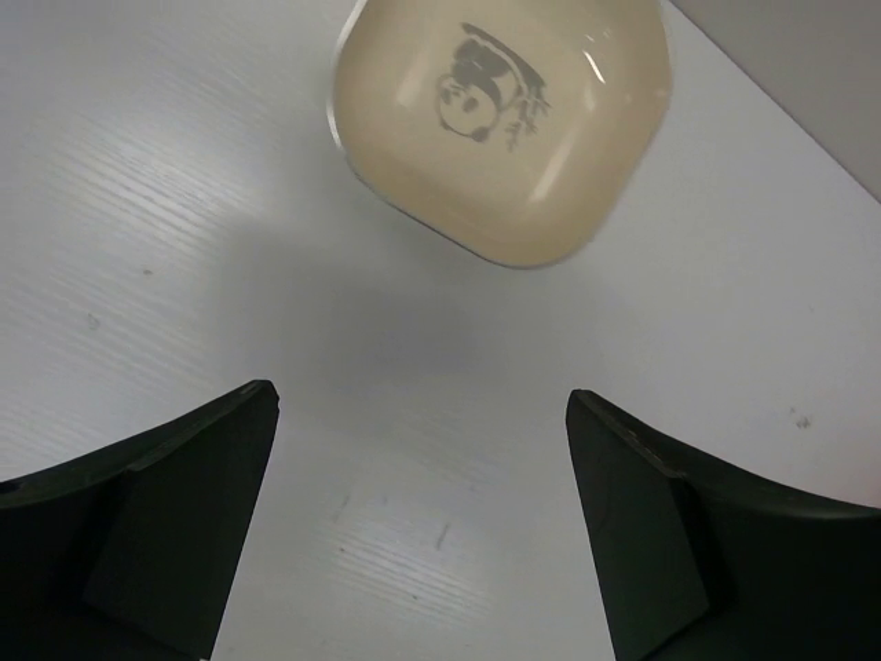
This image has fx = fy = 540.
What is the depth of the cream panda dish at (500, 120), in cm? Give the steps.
Physical size ≈ 15.4 cm
Edge pixels: (335, 133), (653, 133)
Apparent size = 653 - 335 = 318 px
Distance = focal length * physical size / apparent size = 540 * 15.4 / 318 = 26.2 cm
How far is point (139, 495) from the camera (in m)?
0.084
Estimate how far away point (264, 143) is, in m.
0.243
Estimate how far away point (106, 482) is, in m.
0.079
